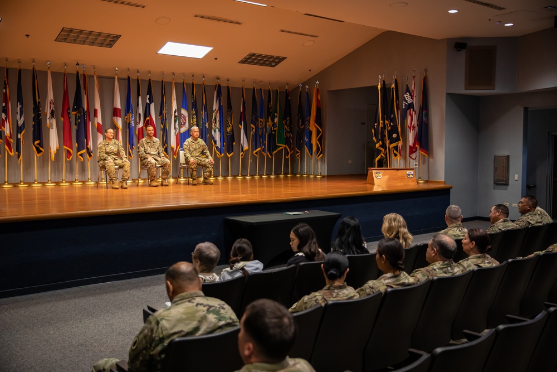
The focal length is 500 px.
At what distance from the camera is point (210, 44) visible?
10523 mm

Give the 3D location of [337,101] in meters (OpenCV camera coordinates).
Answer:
(1.55, -2.20, 13.12)

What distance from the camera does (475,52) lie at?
9.68 m

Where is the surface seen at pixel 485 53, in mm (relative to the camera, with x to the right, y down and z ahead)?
(3983, -2552, 9641)

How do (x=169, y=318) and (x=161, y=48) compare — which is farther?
(x=161, y=48)

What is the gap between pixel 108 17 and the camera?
8789mm

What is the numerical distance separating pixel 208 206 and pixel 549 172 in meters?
7.37

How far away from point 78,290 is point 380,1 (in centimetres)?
573

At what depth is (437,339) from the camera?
10.2ft

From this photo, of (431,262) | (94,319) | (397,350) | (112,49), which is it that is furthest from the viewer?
(112,49)

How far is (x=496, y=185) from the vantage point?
1038 centimetres

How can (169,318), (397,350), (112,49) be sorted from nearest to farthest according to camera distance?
(169,318), (397,350), (112,49)

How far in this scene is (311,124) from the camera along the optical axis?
13.0 m

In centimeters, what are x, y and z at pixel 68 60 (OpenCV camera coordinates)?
(-424, -253, 1011)

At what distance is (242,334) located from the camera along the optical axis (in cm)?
155

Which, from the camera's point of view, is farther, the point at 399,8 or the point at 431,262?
the point at 399,8

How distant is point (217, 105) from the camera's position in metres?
12.1

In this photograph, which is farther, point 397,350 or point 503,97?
point 503,97

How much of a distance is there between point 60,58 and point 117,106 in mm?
1446

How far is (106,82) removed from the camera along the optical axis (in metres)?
11.1

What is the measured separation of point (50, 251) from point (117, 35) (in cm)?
558

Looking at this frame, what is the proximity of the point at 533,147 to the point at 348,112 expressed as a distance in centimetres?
475

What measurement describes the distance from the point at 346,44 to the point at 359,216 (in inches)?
205
